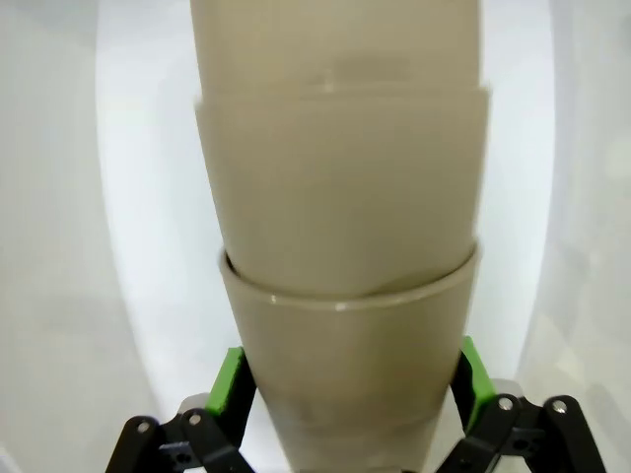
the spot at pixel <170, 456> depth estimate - 8.5 cm
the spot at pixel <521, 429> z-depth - 8.0 cm
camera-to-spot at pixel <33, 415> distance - 18.8 cm
